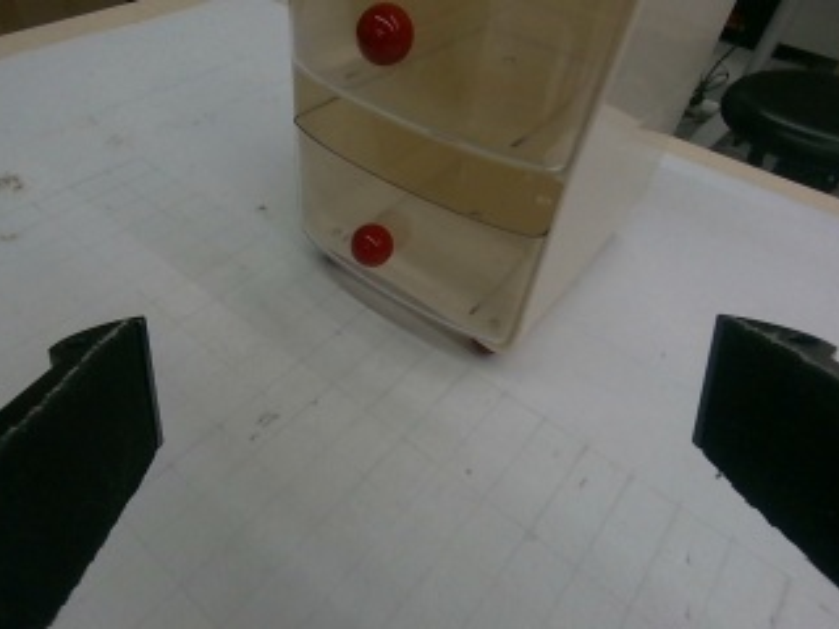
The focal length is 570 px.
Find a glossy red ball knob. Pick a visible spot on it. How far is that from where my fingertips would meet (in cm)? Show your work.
Where the fingertips would meet: pixel (408, 347), depth ≈ 11.2 cm
Glossy red ball knob: pixel (386, 30), depth ≈ 16.7 cm
Forward = object depth - fingertip depth = 16.7 - 11.2 = 5.5 cm
Right of the fingertips ≈ -0.2 cm
Down from the fingertips ≈ -9.0 cm
Straight-line distance = √(forward² + right² + down²) = √(5.5² + (-0.2)² + (-9.0)²) = 10.5 cm
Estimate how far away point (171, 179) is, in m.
0.351
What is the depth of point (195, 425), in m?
0.230
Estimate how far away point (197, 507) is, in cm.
20.6
